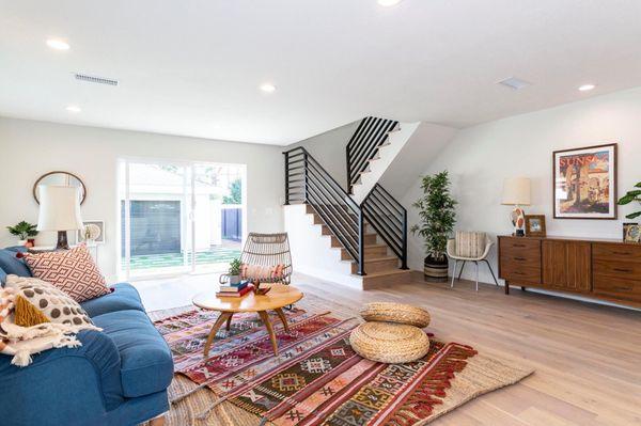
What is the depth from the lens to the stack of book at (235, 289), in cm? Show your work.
Edge pixels: (216, 294), (254, 285)
True size parallel to the image plane ~ 34.8 cm
Size in the image = sqrt((254 - 216)**2 + (294 - 285)**2) = 39 px
Focal length ~ 350 px
Depth = focal length * true size / size in the image = 350 * 34.8 / 39 = 312.3 cm
